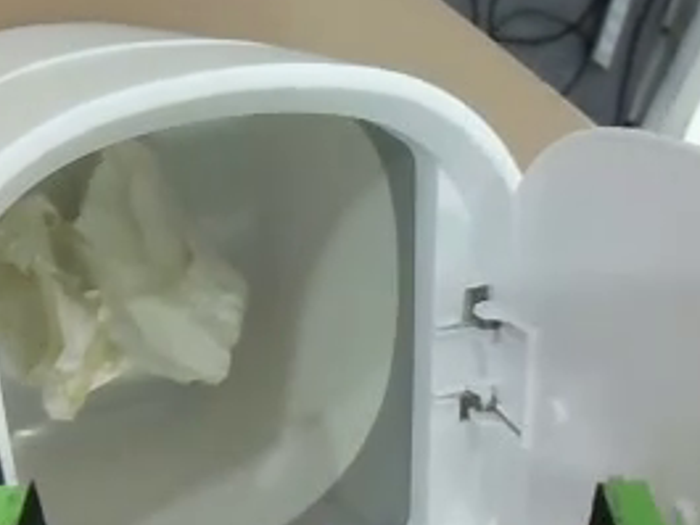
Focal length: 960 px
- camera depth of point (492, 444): 20 cm
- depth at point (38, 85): 16 cm
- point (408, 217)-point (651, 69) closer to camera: point (408, 217)
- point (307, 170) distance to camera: 25 cm
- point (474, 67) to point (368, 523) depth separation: 12 cm
